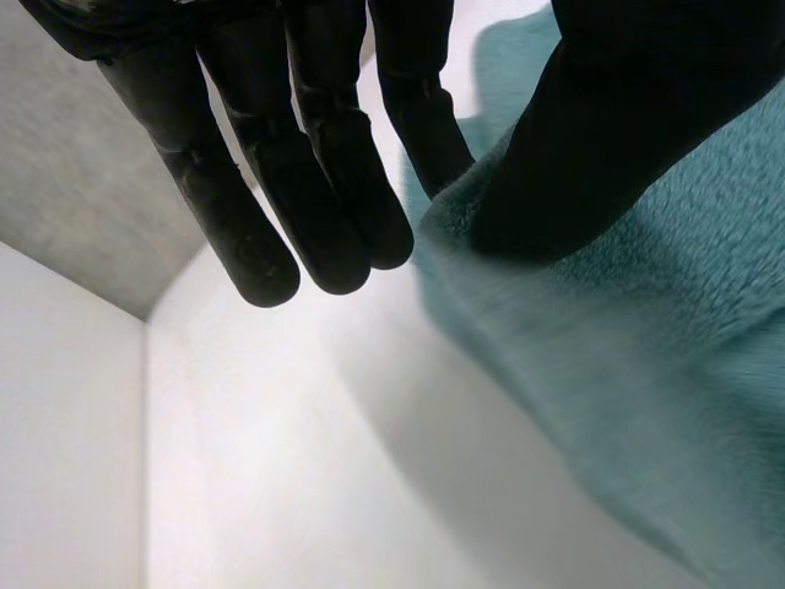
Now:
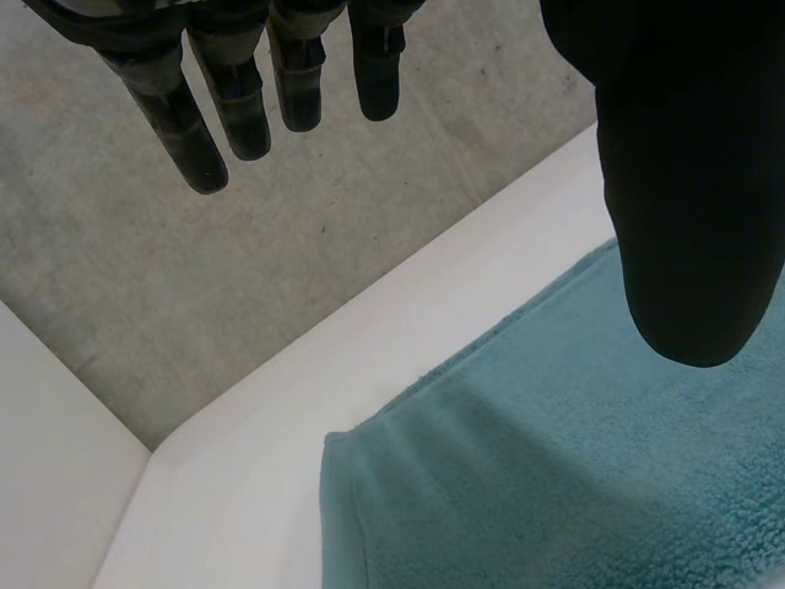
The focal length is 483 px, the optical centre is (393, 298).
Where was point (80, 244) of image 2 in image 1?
out of view
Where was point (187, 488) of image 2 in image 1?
[204, 337]
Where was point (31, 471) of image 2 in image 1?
[41, 352]
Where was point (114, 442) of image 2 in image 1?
[106, 318]
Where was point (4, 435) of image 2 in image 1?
out of view
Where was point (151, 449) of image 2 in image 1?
[144, 320]
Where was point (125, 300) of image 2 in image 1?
[61, 169]
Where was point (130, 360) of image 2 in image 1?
[90, 235]
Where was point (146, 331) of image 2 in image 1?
[97, 201]
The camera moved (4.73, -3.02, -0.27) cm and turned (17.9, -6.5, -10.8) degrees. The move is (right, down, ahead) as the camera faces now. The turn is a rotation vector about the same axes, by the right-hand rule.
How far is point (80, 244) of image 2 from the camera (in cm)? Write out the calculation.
Match in image 1: out of view, so can't triangulate
Estimated depth ≈ 57.8 cm
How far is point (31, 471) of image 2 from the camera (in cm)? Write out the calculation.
Match in image 1: (41, 352)
Lens distortion: small
Without the rotation = (41, 352) rotated by (-17.9, 6.5, 10.8) degrees = (82, 440)
Shift in x = 82 - 31 = 51 px
Pixels from centre = 82 - 393 = -311 px
Depth = (focal length * move right - pixels from centre * move ahead) / shift = (483 * 4.73 - (-311) * (-0.27)) / 51 = (2284.59 - 83.97) / 51 = 2200.62 / 51 = 43.1 cm
